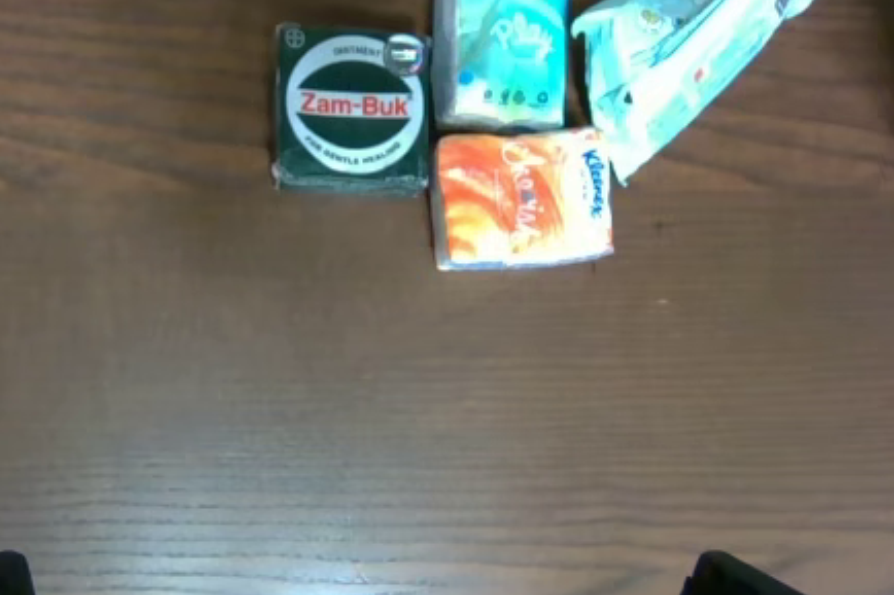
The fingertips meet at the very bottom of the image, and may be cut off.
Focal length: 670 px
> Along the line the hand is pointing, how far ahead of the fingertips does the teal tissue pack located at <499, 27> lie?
About 228 millimeters.
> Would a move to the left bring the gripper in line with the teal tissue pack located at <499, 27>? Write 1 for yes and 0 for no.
0
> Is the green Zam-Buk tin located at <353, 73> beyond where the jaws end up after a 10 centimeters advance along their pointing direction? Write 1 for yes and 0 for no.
1
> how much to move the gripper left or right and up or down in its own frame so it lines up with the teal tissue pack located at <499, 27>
58 millimeters to the right, 73 millimeters up.
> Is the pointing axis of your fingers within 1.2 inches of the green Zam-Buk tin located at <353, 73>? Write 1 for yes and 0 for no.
0
